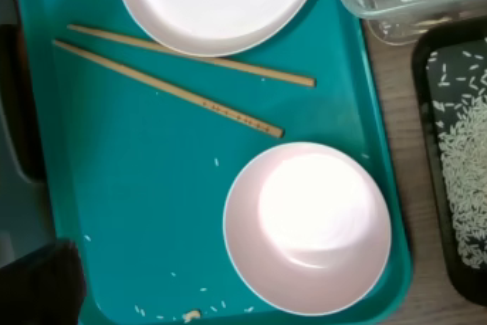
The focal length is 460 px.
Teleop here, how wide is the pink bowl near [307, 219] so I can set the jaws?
119 millimeters
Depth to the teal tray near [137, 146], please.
405 millimeters
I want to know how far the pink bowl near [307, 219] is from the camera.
356 millimeters
